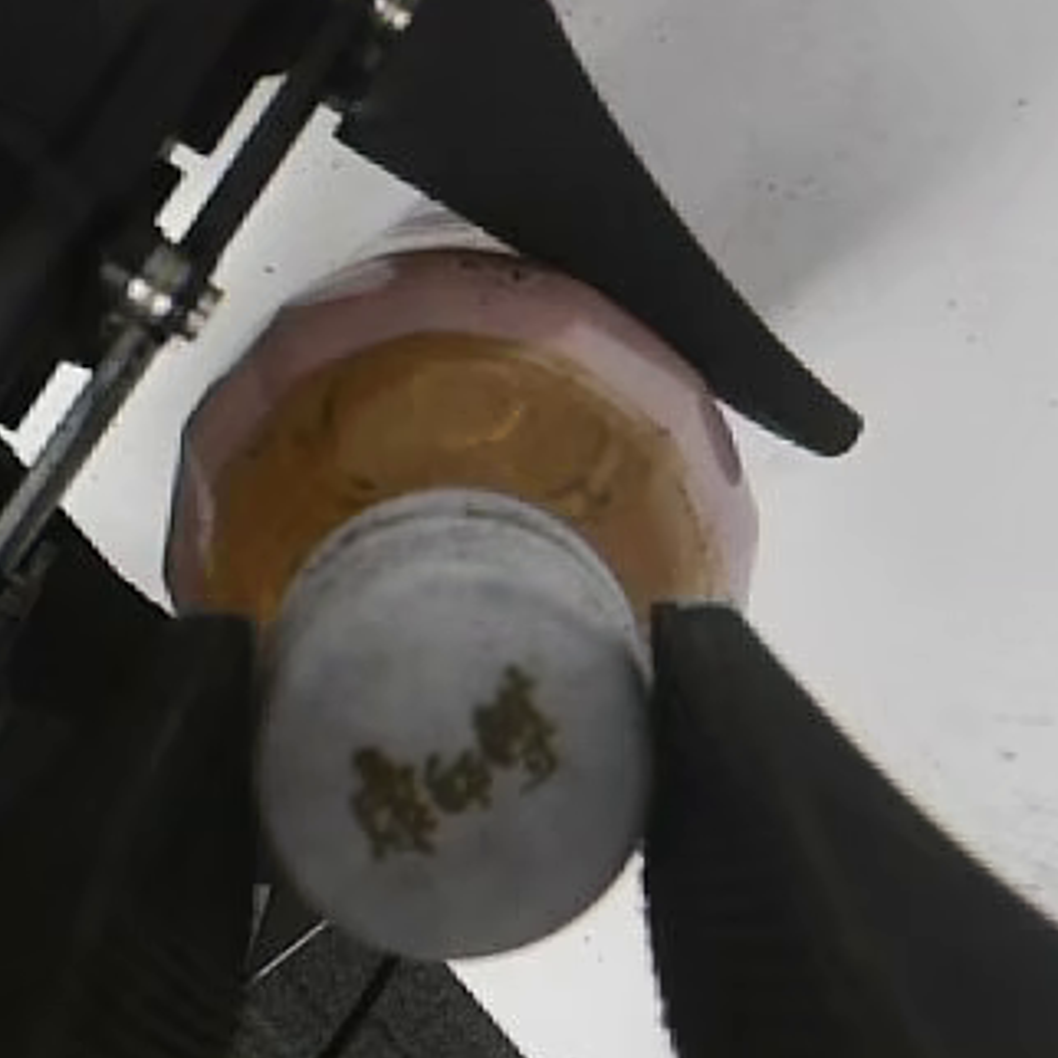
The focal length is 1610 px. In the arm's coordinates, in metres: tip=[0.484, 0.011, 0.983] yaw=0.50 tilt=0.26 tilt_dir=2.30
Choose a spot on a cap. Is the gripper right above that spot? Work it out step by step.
Cap: pixel (451, 760)
Going straight down, the gripper lands at: (459, 741)
Error right in the picture ≈ 0.000 m
Error up in the picture ≈ 0.004 m
Picture right, in the arm's axes = (cos(yaw), sin(yaw)) = (cos(0.50), sin(0.50)) = (0.878, 0.479)
Picture up, in the arm's axes = (-sin(yaw), cos(yaw)) = (-0.479, 0.878)
Move = error right × picture right + error up × picture up = 0.000 × (0.878, 0.479) + 0.004 × (-0.479, 0.878) = (-0.002, 0.004) m
New position = tip + move = (0.484, 0.011) + (-0.002, 0.004) = (0.482, 0.015) m
Length of the move = √((-0.002)² + 0.004²) = 0.004 m
Lined up (within 0.02 m)? 0.004 < 0.02, so yes
